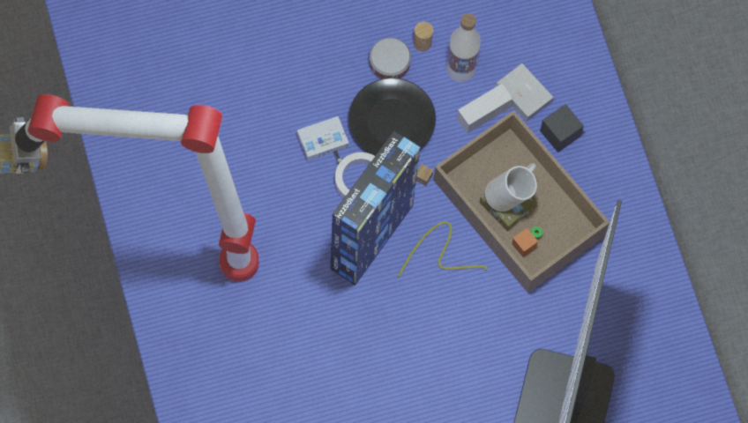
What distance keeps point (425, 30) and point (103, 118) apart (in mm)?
927

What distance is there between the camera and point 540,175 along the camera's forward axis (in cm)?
490.3

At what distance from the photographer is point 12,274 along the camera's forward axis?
5573mm

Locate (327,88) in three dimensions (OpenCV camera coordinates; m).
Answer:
(-0.094, -0.250, 4.961)

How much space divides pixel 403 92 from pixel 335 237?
44.8 centimetres

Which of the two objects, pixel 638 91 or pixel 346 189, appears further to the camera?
pixel 638 91

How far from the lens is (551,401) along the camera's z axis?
4.729 metres

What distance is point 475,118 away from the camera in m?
4.894

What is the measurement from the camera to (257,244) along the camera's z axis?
4837 mm

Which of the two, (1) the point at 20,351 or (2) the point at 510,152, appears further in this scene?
(1) the point at 20,351

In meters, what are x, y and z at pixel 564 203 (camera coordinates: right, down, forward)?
(0.379, -0.017, 4.884)

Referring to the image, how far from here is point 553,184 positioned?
4897 millimetres

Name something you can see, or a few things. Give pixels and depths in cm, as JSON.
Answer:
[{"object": "plate", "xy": [392, 113], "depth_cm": 494.1}]

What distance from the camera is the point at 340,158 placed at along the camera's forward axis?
16.073 ft

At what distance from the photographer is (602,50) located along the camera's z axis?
500.8 centimetres

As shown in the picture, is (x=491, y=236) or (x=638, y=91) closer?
(x=491, y=236)

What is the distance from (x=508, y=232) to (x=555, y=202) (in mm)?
115

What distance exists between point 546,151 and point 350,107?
0.406 metres
